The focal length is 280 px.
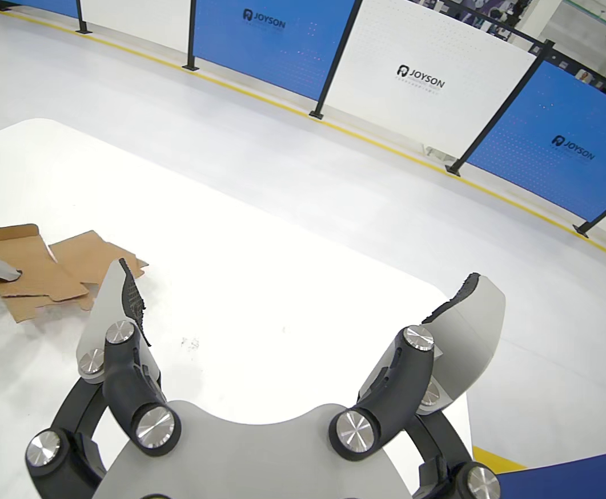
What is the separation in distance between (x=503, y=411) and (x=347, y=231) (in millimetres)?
1092

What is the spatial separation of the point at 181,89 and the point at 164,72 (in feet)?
1.352

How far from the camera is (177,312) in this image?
14.35 inches

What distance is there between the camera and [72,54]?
215.9 centimetres

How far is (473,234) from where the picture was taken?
6.960 feet

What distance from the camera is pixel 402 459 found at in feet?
1.143

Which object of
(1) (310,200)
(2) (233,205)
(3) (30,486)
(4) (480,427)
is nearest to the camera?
(3) (30,486)

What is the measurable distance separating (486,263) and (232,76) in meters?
2.780

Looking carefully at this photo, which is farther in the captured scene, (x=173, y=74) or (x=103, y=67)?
(x=173, y=74)

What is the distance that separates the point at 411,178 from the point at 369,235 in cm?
100.4

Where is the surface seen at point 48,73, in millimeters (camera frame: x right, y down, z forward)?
(-2016, -1409, 1809)

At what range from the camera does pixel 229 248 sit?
469 millimetres

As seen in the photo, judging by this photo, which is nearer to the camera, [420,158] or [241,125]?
[241,125]

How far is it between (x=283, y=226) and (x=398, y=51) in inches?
97.28

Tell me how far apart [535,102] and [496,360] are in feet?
7.083

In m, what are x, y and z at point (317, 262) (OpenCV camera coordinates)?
(0.015, 0.031, 0.518)

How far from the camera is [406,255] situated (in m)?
1.694

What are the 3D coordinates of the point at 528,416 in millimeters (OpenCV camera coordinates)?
(994, 740, 1272)

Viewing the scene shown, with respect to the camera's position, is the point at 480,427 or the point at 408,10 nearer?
the point at 480,427

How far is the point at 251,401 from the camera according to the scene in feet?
1.075

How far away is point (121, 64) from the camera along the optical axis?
2.288 m

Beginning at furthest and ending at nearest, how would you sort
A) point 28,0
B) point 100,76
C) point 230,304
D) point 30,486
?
point 28,0
point 100,76
point 230,304
point 30,486

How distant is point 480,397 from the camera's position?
49.02 inches
